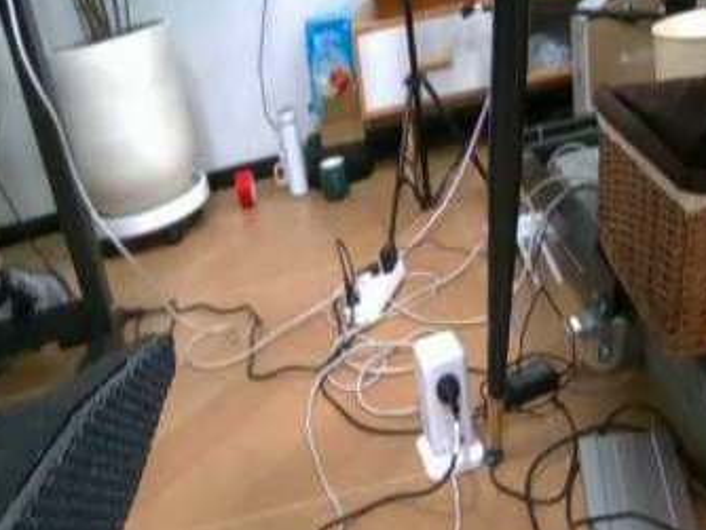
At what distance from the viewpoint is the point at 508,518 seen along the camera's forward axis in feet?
3.289

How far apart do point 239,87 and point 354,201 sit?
0.622 m

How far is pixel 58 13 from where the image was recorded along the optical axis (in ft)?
8.305

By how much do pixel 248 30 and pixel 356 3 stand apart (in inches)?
15.42

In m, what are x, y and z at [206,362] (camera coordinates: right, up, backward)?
(-0.331, -0.169, -1.592)

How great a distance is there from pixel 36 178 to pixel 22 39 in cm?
132.7

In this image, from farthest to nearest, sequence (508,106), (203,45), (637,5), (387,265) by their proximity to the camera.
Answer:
(203,45) > (637,5) > (387,265) > (508,106)

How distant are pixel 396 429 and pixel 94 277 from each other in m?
0.765

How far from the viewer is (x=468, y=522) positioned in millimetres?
1011

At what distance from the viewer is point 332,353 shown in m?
1.480

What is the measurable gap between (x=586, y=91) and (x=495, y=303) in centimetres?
121.6

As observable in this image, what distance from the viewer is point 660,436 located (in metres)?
1.011

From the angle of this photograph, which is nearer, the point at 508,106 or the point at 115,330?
the point at 508,106

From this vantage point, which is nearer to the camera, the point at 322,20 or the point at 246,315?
the point at 246,315

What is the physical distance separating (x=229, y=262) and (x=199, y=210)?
511 mm

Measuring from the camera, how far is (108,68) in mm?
2106

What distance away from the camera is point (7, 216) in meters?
2.680

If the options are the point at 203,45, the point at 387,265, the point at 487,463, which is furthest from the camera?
the point at 203,45

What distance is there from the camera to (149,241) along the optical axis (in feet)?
7.579

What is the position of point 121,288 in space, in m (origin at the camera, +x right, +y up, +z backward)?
(-0.680, -0.055, -2.090)

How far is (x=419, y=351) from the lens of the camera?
1092mm

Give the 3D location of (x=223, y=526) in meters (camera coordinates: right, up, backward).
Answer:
(-0.211, -0.325, -1.125)

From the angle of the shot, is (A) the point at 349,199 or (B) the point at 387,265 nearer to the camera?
(B) the point at 387,265
